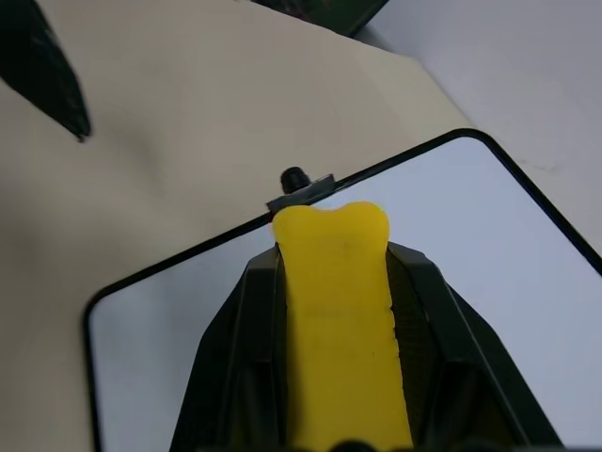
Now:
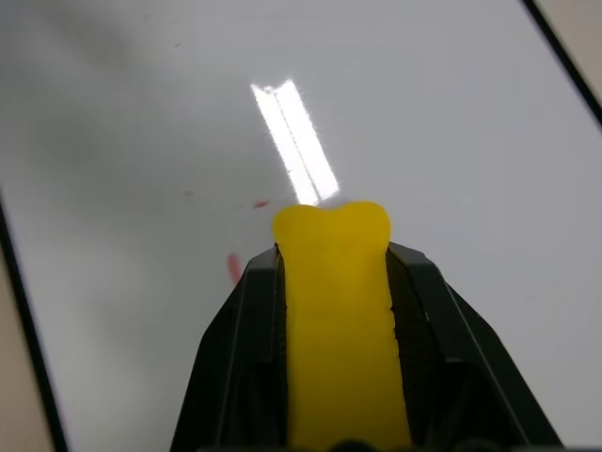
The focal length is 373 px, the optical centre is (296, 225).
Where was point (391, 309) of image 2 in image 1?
on the gripper
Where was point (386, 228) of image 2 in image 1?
moved
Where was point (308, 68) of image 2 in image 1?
hidden
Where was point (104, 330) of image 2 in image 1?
out of view
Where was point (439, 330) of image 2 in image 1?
on the gripper
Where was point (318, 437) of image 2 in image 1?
moved
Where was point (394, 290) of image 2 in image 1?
on the gripper
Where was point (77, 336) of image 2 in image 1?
out of view
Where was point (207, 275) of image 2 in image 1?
out of view
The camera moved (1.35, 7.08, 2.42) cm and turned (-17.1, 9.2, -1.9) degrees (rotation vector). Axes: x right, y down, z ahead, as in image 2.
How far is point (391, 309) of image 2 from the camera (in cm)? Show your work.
Match in image 1: it moves with the camera, so can't triangulate
Estimated depth ≈ 8.5 cm
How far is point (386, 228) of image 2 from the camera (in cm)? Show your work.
Match in image 1: it moved, so can't triangulate
Estimated depth ≈ 9.5 cm
